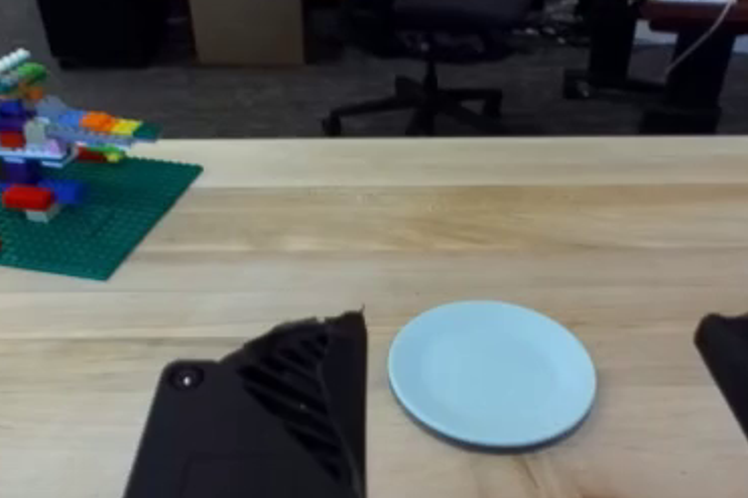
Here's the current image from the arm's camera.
The light blue plate is approximately 11.3 centimetres in width.
The range from the camera to the light blue plate is 41.7 centimetres.
